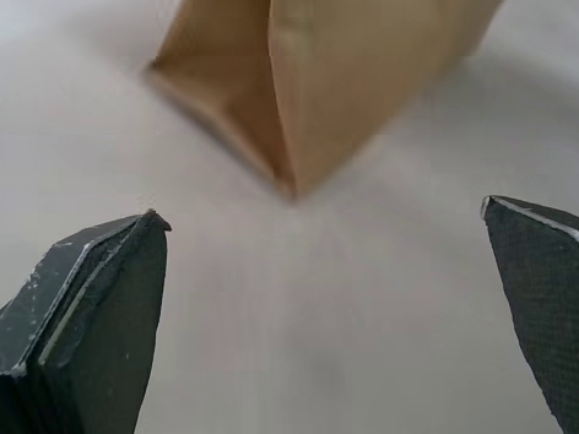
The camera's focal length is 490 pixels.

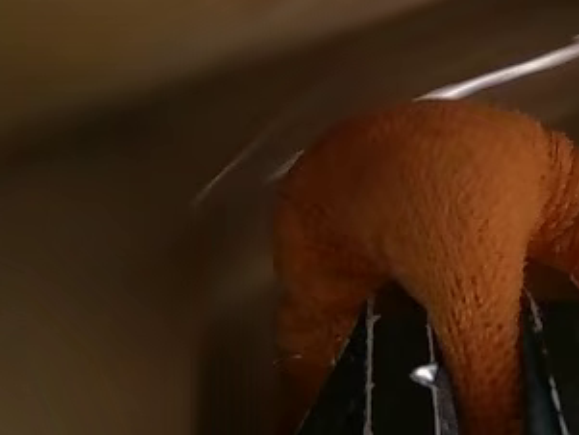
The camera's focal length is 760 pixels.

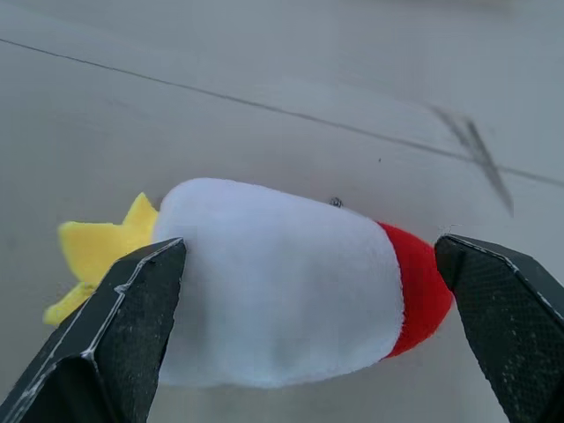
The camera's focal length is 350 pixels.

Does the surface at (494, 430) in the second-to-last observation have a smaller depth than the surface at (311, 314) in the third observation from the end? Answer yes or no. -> Yes
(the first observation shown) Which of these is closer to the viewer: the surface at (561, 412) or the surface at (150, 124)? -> The surface at (561, 412)
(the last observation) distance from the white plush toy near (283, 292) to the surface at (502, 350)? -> ~5.1 centimetres
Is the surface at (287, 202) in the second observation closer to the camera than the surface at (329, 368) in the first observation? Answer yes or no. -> Yes
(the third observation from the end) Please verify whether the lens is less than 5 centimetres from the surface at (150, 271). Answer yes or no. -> No
